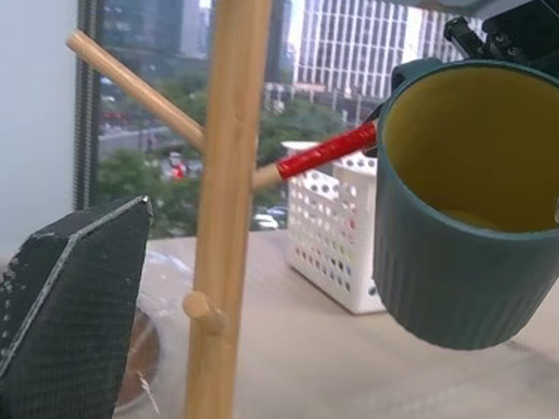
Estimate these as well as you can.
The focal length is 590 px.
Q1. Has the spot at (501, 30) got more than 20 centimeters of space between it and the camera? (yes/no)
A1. Yes

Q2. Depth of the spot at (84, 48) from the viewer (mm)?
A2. 224

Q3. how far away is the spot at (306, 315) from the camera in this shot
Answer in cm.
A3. 54.2

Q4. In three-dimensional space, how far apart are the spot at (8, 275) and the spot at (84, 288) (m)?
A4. 0.009

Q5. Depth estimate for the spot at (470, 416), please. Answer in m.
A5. 0.399

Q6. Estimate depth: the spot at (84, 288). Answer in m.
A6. 0.074

